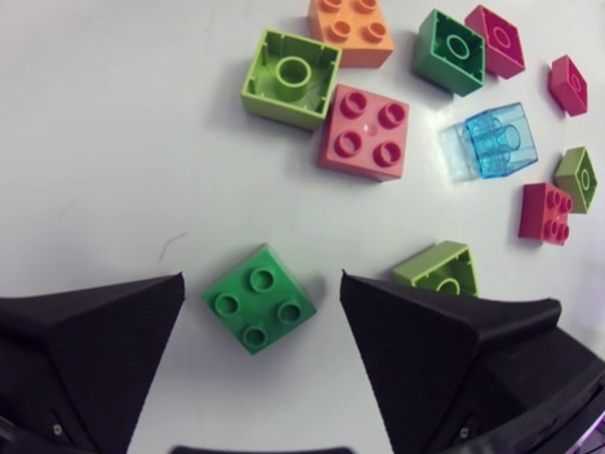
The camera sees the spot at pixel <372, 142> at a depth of 10.6cm.
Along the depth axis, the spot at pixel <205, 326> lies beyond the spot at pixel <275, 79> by 2.4cm.
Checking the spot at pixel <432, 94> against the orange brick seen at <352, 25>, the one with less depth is the orange brick seen at <352, 25>.
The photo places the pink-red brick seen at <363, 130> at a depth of 10.5cm.
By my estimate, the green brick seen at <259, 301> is 11.1cm from the camera.
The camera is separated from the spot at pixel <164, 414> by 12.3cm.
